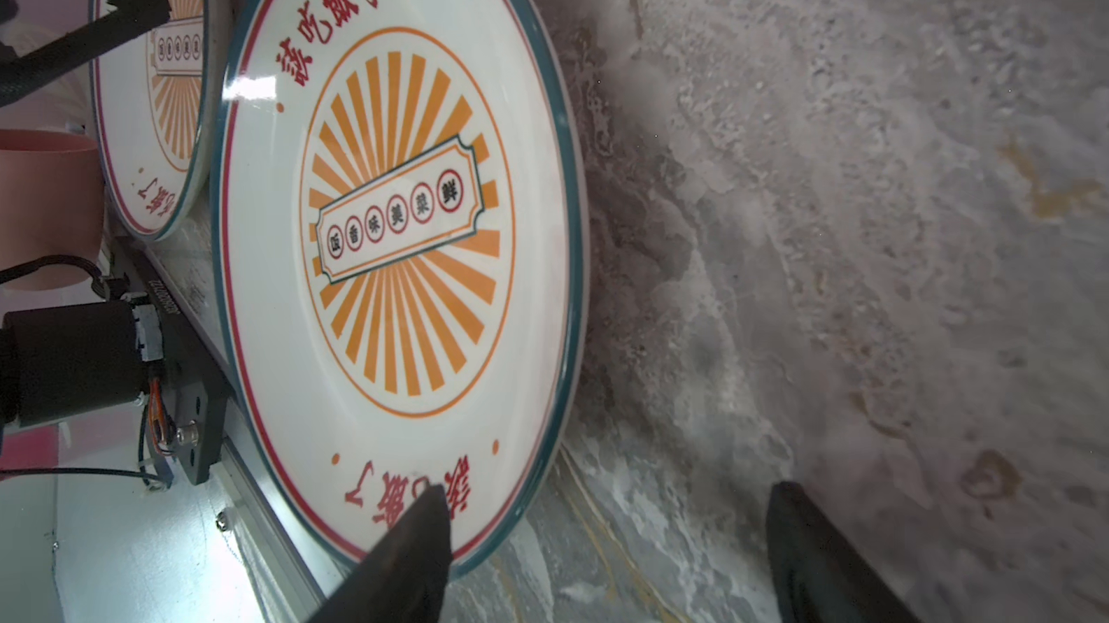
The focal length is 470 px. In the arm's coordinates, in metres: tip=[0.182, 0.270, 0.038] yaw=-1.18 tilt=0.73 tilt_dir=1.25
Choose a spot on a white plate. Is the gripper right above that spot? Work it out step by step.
White plate: pixel (399, 192)
Going straight down, the gripper lands at: (663, 457)
Offset right in the image: about -0.096 m
Offset up in the image: about 0.066 m
Image right, in the arm's axes = (cos(yaw), sin(yaw)) = (cos(-1.18), sin(-1.18)) = (0.381, -0.925)
Image up, in the arm's axes = (-sin(yaw), cos(yaw)) = (0.925, 0.381)
Move = offset right * image right + offset up * image up = -0.096 * (0.381, -0.925) + 0.066 * (0.925, 0.381) = (0.024, 0.114) m
New position = tip + move = (0.182, 0.270) + (0.024, 0.114) = (0.206, 0.384) m
Length of the move = sqrt(0.024^2 + 0.114^2) = 0.116 m
Lined up (within 0.02 m)? 0.116 >= 0.02, so no
